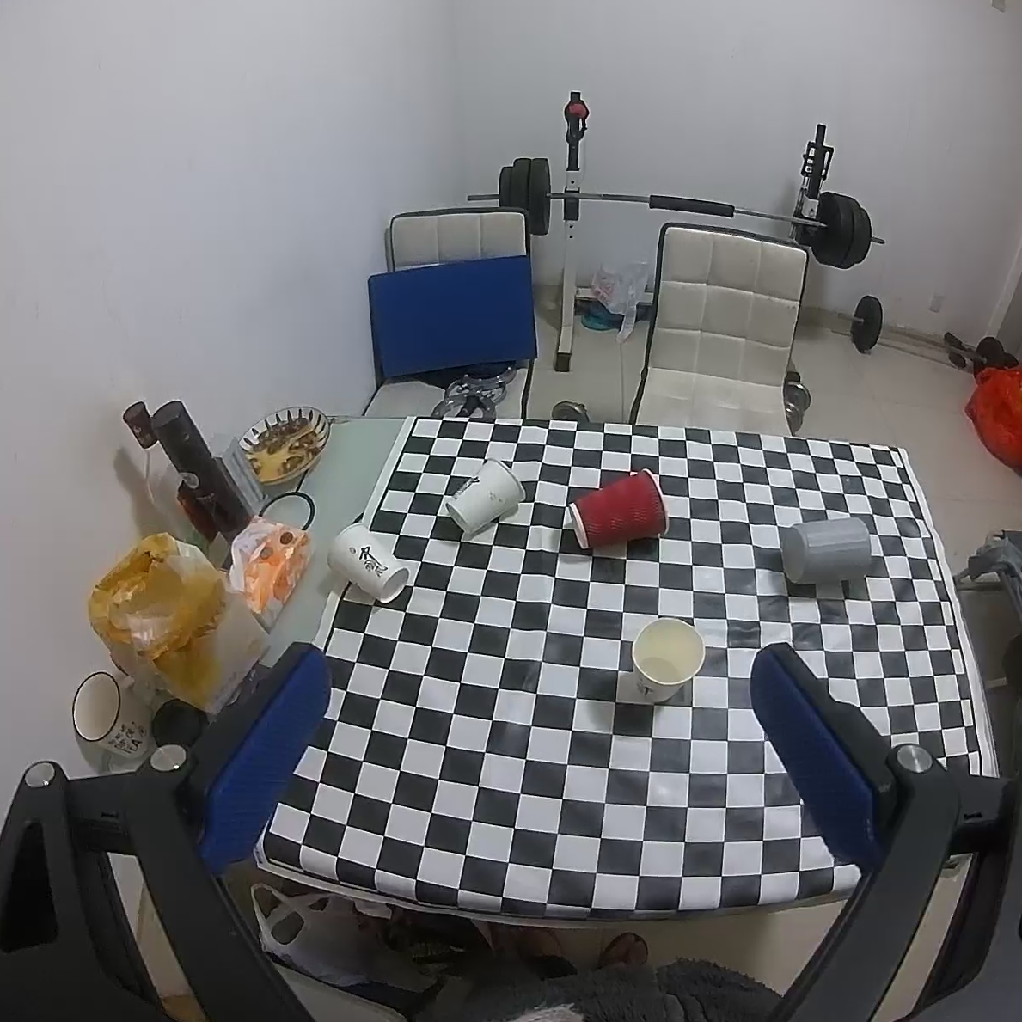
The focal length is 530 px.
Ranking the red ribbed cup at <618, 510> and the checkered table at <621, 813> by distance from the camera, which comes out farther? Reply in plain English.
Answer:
Of the red ribbed cup at <618, 510> and the checkered table at <621, 813>, the one with the larger depth is the red ribbed cup.
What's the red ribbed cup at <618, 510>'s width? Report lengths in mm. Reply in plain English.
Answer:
A gripper closing on the red ribbed cup at <618, 510> needs an opening of about 81 mm.
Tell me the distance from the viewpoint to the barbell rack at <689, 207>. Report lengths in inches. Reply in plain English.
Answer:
The barbell rack at <689, 207> lies at roughly 72.2 in from the camera.
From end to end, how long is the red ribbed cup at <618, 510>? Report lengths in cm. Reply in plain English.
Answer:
Measured along its longest side, the red ribbed cup at <618, 510> is about 12.4 cm.
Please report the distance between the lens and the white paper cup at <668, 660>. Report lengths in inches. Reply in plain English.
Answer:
Measured from the camera, the white paper cup at <668, 660> is 20.4 in away.
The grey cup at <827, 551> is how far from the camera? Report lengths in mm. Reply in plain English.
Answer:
Relative to the camera, the grey cup at <827, 551> sits at a depth of 599 mm.
